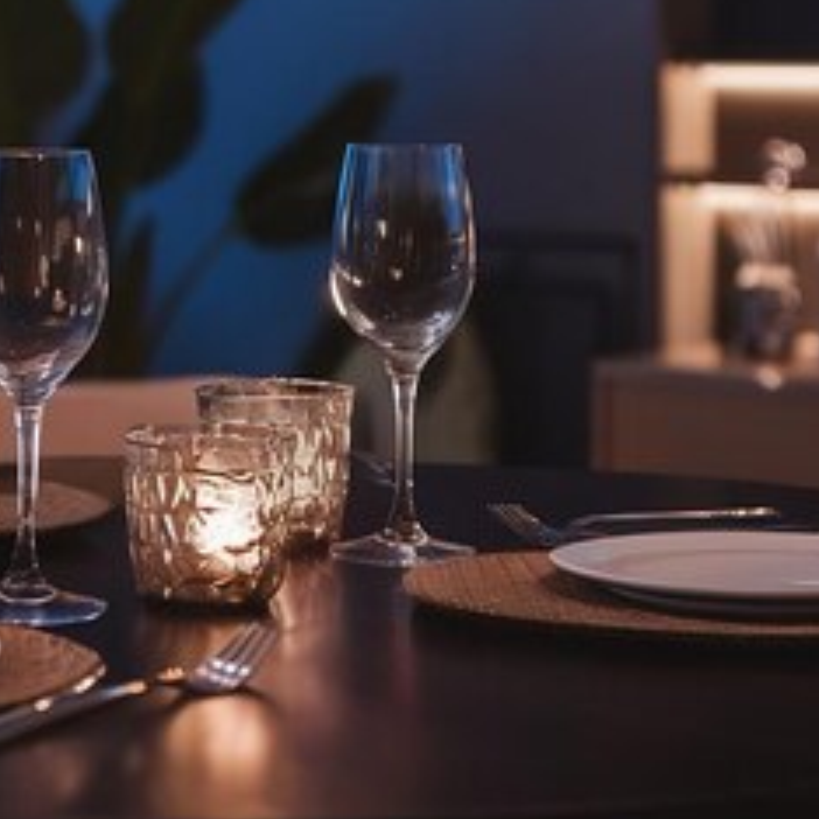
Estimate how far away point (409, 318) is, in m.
1.50
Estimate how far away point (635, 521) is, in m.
1.61
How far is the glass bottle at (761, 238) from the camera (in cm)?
359.6
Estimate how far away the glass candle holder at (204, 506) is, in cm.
137.7
